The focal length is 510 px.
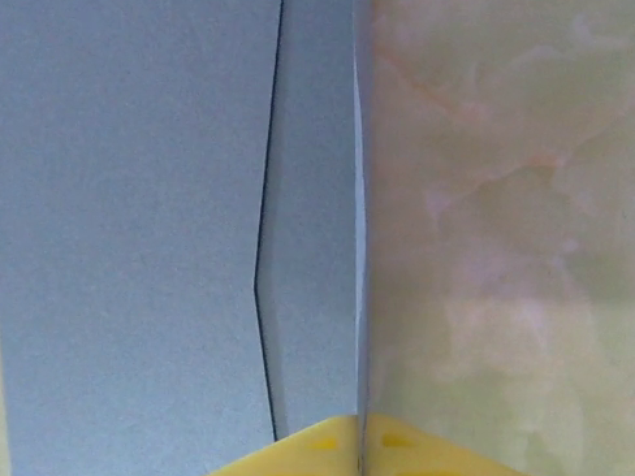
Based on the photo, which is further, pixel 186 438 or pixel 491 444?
pixel 186 438

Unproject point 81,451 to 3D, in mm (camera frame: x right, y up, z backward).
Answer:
(-69, -63, -152)

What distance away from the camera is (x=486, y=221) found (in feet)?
0.385

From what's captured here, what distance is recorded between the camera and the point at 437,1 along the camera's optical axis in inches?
4.50

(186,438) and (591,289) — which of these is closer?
(591,289)

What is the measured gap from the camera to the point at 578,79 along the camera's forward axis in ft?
0.359

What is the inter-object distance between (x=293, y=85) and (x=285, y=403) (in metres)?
0.082

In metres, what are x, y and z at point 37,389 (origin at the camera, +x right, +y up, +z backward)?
(-0.082, -0.045, -0.153)

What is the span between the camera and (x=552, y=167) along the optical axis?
0.369 feet

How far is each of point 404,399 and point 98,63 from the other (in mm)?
119

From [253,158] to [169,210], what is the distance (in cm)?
2.7

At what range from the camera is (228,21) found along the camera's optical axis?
0.128 meters

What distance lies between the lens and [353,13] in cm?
11.8

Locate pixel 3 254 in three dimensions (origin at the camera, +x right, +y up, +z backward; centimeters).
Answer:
(-9.0, -0.5, -15.0)

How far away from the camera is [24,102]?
0.143m

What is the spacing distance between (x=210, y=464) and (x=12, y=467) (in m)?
0.065

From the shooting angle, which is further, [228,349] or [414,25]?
[228,349]

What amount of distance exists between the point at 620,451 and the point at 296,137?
11.0 centimetres

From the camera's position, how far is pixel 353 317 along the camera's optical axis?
128 millimetres

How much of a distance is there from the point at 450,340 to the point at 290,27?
86mm

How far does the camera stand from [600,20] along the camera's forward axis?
0.107 m
